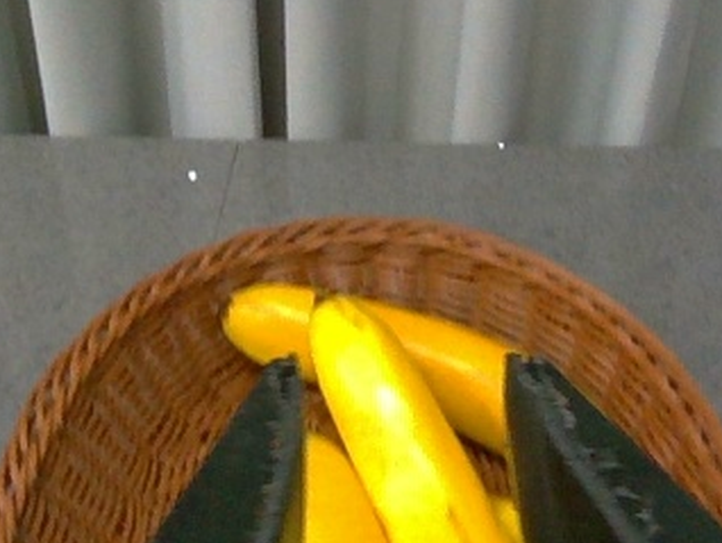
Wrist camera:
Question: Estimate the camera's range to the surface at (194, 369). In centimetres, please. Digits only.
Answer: 41.4

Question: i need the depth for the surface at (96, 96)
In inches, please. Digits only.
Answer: 24.9

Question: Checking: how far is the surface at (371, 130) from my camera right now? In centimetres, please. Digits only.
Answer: 67.8

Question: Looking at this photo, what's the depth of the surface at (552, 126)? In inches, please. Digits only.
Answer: 26.6

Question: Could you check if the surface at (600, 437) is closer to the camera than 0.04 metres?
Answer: no

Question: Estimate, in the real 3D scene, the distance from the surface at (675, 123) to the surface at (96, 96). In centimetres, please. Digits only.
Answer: 42.7

